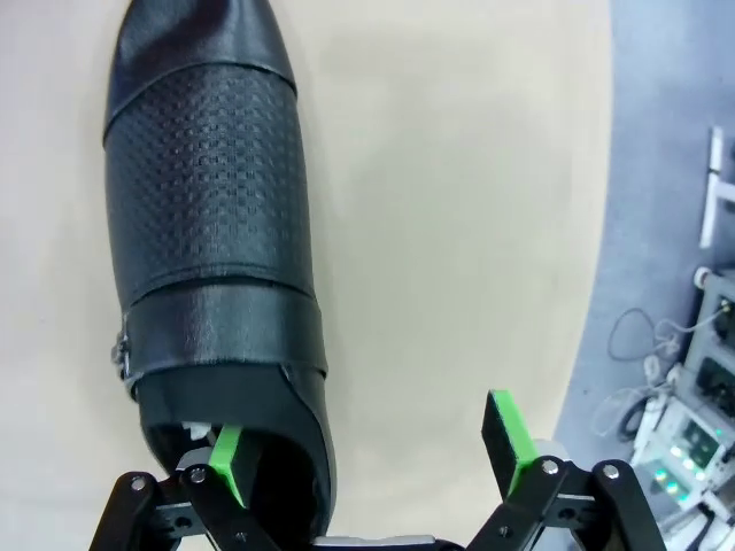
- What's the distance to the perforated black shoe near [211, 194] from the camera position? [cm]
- approximately 11.9 cm
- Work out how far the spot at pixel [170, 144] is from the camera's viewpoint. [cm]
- approximately 11.9 cm
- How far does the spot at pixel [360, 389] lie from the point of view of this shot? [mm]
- approximately 233 mm
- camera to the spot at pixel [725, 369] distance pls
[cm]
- approximately 141.2 cm
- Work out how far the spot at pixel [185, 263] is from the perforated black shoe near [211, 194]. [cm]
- approximately 2.2 cm
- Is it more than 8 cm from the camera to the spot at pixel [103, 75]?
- yes
